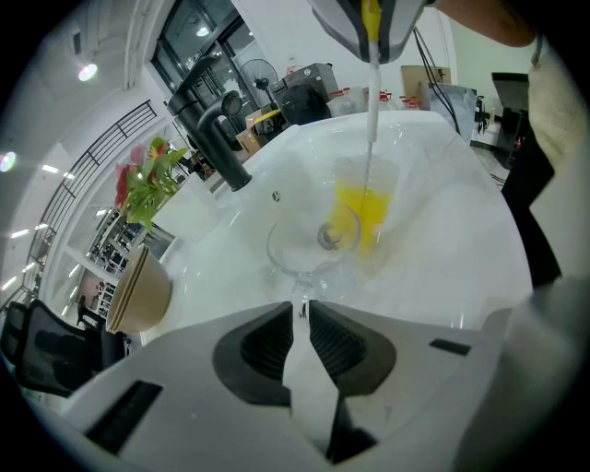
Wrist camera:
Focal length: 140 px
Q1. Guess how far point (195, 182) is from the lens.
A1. 150 millimetres.

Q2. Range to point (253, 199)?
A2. 189 millimetres.

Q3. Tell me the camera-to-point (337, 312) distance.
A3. 82 millimetres.

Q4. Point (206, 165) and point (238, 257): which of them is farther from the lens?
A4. Point (206, 165).

